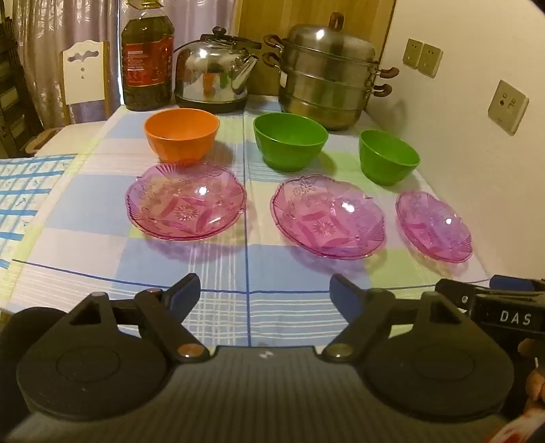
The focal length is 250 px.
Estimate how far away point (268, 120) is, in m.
0.517
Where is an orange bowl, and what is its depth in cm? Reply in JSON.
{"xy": [174, 130], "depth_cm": 50.4}
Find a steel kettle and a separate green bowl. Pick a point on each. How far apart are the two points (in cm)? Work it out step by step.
Steel kettle: pixel (214, 65), depth ≈ 57.7 cm
Separate green bowl: pixel (281, 150), depth ≈ 44.1 cm
Difference across the image ≈ 32.4 cm
Depth difference = 57.7 - 44.1 = 13.6 cm
Distance = √(difference across the image² + depth difference²) = √(32.4² + 13.6²) = 35.1 cm
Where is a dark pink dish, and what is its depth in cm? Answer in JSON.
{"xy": [173, 202], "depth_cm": 40.1}
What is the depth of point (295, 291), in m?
0.315
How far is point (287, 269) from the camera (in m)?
0.338
